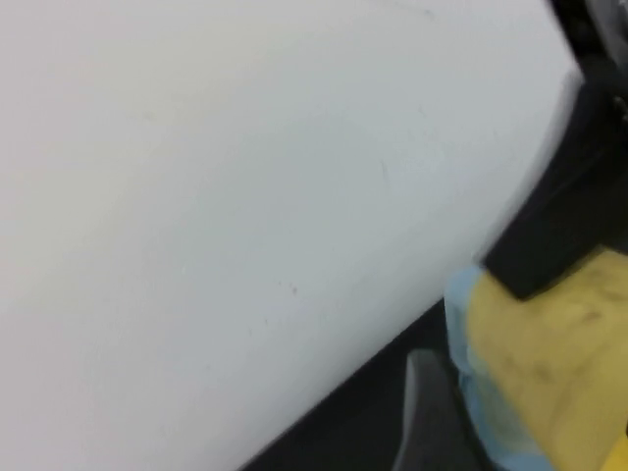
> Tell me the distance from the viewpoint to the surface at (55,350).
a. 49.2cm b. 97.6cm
a. 49.2cm
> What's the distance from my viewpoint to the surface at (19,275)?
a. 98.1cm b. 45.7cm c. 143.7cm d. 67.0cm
b. 45.7cm
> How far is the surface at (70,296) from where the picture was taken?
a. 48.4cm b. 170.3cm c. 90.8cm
a. 48.4cm
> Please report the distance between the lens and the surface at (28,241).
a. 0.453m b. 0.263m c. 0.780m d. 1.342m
a. 0.453m
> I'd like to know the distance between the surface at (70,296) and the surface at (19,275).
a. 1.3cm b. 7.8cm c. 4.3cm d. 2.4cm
c. 4.3cm
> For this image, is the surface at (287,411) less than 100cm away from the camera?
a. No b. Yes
b. Yes
